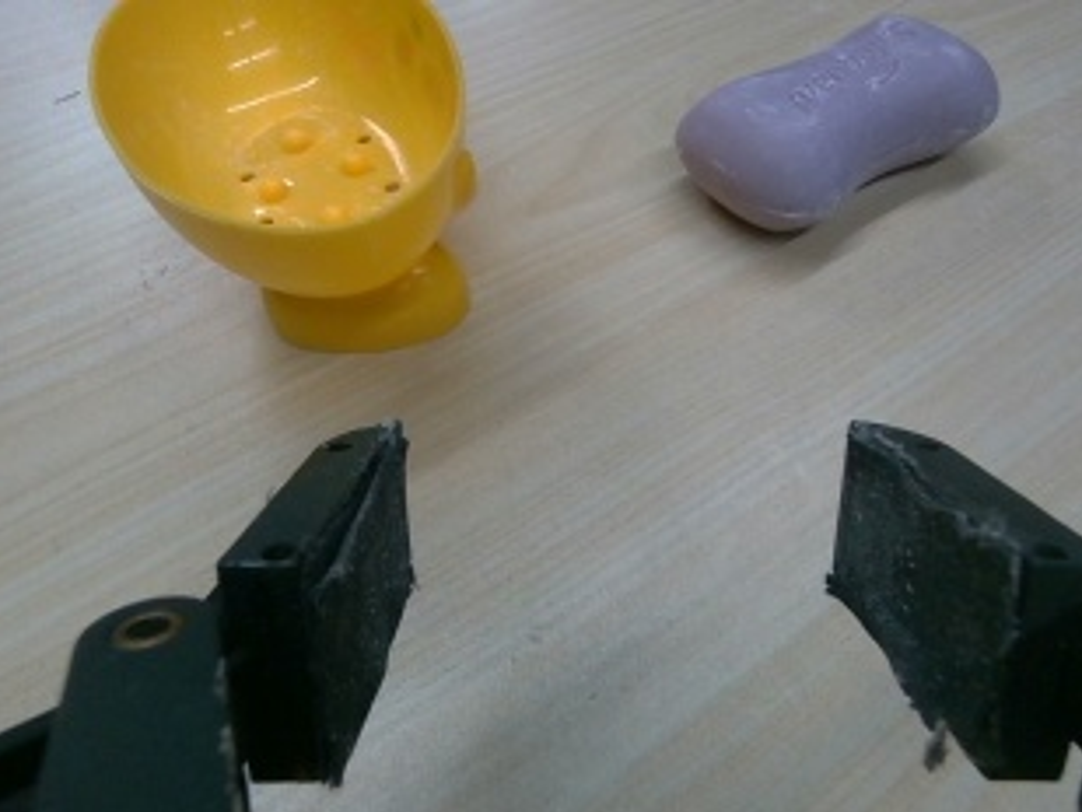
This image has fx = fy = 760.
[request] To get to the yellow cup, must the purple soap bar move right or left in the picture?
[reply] Left
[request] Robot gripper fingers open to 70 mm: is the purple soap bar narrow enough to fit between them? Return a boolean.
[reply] True
